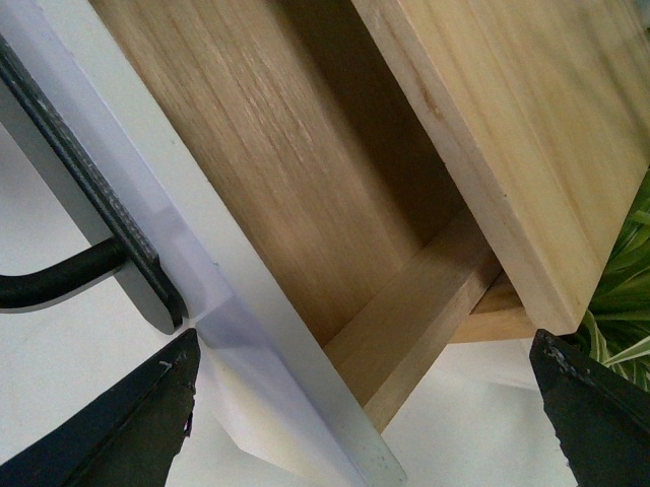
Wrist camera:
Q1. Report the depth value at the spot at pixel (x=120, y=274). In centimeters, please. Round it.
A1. Approximately 11 cm.

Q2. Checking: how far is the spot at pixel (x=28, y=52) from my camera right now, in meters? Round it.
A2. 0.08 m or so.

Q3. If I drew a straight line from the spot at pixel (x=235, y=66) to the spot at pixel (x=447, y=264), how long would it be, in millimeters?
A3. approx 127 mm

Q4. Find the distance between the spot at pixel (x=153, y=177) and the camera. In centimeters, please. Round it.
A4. 7 cm.

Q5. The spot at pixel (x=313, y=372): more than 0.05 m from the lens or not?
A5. Yes

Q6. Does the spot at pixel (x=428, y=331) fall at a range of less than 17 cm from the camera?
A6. Yes

